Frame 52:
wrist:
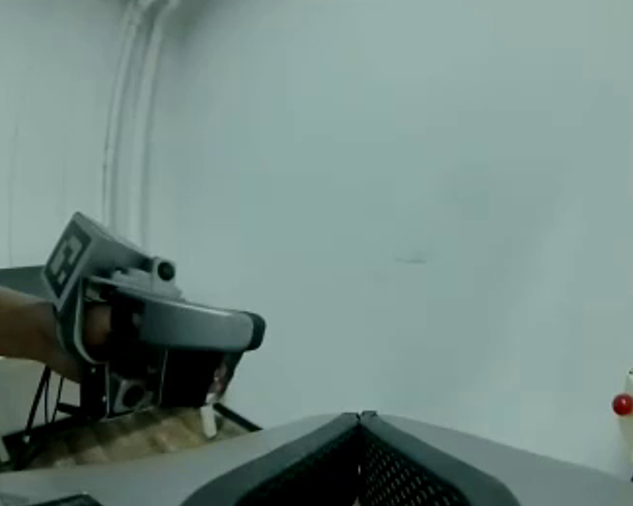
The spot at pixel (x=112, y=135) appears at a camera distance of 1568 millimetres.
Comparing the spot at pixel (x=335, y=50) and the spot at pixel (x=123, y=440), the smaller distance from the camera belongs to the spot at pixel (x=335, y=50).
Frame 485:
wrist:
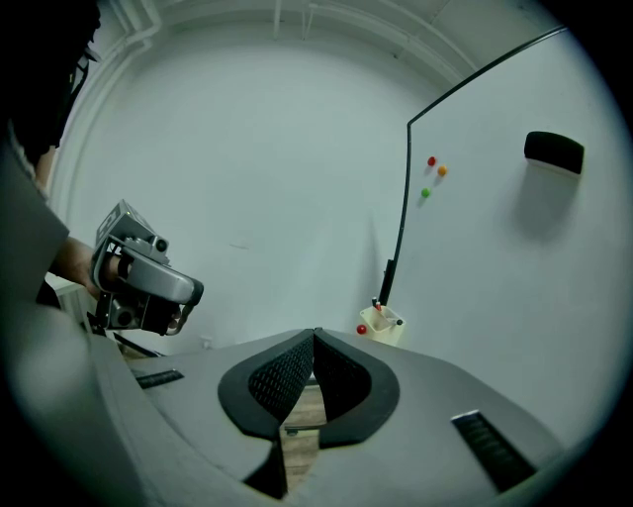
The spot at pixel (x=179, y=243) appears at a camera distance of 688 millimetres.
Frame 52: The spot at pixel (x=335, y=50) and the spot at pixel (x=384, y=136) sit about 482 millimetres from each other.
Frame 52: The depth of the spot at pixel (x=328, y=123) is 1111 millimetres.
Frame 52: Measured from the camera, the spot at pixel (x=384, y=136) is 967 millimetres away.
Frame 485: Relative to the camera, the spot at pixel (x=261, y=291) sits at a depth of 823 millimetres.
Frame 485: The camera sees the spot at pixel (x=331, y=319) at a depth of 933 millimetres.
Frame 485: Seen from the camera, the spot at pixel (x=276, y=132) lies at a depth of 742 millimetres.
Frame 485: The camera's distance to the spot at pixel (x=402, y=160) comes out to 932 millimetres.
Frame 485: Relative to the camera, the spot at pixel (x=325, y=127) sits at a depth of 801 millimetres.
